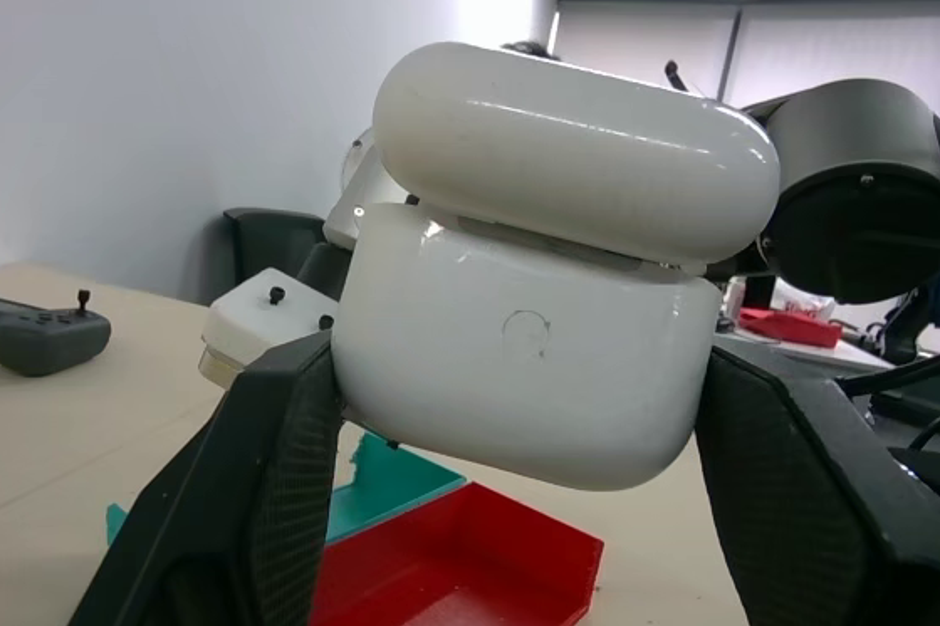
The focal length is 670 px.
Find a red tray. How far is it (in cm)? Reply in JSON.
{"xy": [469, 583], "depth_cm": 33.7}
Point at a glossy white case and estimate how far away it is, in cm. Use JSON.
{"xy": [502, 348], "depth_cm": 8.6}
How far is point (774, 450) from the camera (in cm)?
7.3
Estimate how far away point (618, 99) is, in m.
0.081
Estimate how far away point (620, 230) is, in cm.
8.3
